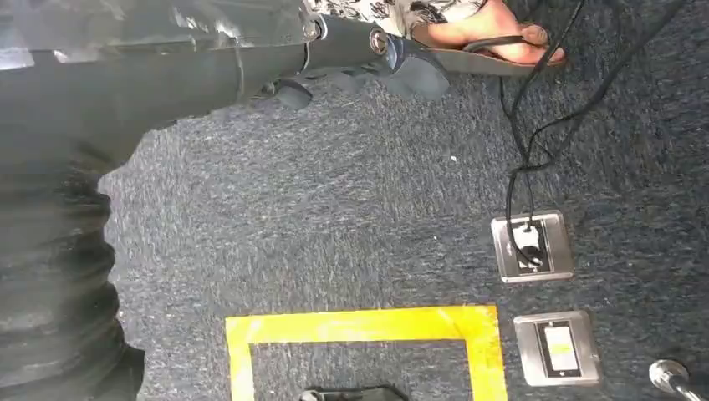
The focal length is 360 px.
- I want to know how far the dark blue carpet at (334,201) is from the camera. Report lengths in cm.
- approximately 73.0 cm
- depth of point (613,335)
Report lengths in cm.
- approximately 56.1 cm
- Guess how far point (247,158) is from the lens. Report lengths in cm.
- approximately 80.5 cm
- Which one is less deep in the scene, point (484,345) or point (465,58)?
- point (465,58)
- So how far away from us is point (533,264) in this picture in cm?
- approximately 59.6 cm
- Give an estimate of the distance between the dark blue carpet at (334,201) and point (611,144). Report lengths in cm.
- approximately 49.4 cm
